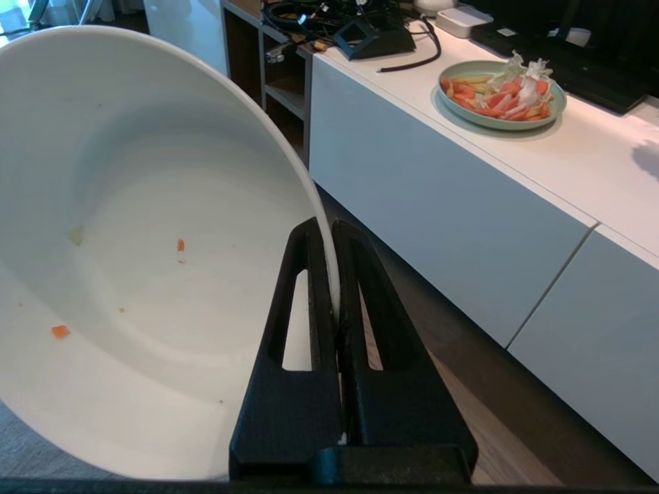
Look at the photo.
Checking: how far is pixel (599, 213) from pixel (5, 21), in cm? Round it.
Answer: Just about 224cm.
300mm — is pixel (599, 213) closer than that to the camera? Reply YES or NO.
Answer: NO.
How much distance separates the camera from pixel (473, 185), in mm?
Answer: The depth is 681mm.
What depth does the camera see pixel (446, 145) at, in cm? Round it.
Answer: It's about 69cm away.
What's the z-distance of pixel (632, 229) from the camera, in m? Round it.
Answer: 0.57m, roughly.
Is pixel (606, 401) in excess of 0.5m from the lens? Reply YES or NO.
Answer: YES.
